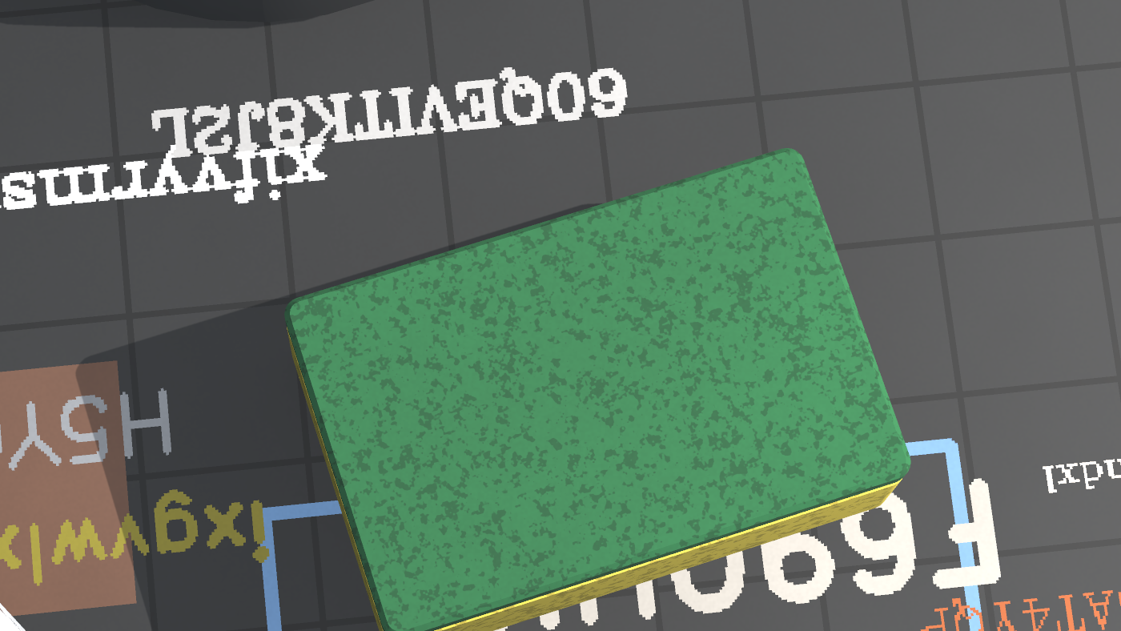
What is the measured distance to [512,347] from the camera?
566mm

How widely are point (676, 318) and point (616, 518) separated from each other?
0.125 feet

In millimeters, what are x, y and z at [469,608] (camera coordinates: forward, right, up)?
(555, -16, -51)

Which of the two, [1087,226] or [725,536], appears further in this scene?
[1087,226]

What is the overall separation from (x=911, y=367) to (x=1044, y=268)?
0.033 m

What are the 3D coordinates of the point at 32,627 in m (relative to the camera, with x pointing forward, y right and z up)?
(0.585, -0.097, -0.057)

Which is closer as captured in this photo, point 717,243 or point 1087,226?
point 717,243

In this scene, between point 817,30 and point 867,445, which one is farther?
point 817,30

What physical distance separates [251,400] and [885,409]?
0.393ft

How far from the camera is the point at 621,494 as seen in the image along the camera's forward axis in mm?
561

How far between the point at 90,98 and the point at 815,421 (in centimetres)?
15.5

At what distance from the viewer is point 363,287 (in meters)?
0.567

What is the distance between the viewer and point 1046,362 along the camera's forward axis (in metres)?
0.604

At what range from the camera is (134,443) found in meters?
0.593

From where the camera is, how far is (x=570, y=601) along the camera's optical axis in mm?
581

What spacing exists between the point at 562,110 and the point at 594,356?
2.57 inches

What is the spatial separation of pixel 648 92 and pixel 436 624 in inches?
4.71

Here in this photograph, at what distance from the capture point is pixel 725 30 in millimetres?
617

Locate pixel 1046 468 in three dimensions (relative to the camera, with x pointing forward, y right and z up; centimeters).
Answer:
(59.9, 9.2, -2.9)

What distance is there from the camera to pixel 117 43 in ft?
2.005

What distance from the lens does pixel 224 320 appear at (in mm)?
599
